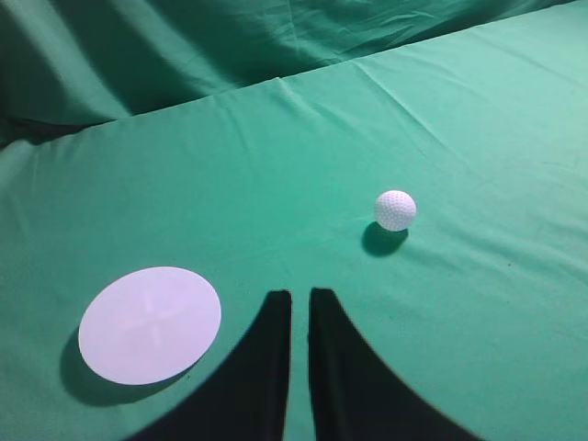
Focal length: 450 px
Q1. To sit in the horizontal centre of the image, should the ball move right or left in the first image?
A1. left

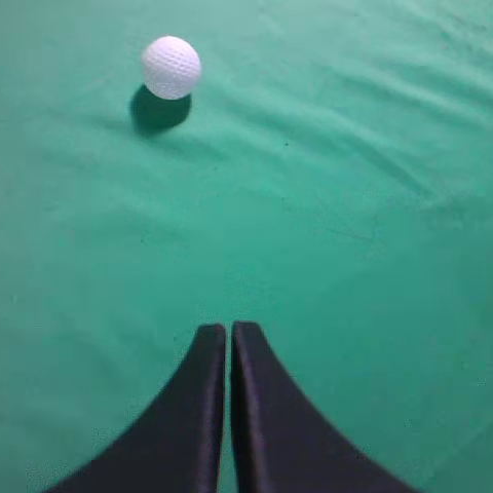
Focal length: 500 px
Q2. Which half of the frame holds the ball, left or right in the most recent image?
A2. left

